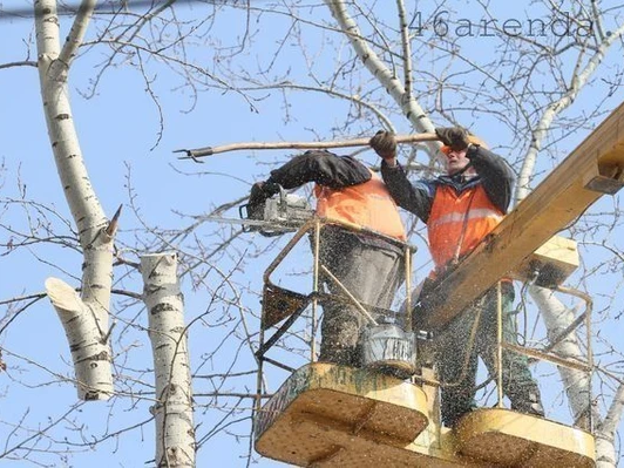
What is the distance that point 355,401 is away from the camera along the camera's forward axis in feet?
62.5

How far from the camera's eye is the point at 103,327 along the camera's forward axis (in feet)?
66.2

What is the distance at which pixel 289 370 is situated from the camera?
67.5 ft

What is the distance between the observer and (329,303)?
19.9 m

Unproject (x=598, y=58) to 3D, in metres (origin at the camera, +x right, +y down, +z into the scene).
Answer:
(2.19, -1.34, 27.07)

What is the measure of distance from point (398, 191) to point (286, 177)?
721 mm

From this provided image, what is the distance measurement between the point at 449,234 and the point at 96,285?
232 cm

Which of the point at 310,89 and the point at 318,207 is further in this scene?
the point at 310,89

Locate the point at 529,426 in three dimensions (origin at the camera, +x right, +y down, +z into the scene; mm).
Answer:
(1197, 1058, 19513)

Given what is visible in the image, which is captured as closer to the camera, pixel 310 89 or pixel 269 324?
pixel 269 324

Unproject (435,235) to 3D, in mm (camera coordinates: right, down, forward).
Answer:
(746, 7, 21389)

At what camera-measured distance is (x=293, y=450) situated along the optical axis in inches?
795

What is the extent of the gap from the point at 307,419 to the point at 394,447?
0.55 meters

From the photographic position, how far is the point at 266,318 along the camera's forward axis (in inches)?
835

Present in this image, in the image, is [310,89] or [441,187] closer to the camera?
[441,187]

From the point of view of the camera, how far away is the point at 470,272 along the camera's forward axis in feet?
67.3

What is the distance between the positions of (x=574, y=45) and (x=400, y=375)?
8424 millimetres

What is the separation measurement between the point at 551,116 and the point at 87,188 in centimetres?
647

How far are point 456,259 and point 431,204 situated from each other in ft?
2.96

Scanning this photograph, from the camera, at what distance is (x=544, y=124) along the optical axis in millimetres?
25949

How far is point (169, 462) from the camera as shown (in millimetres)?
18846
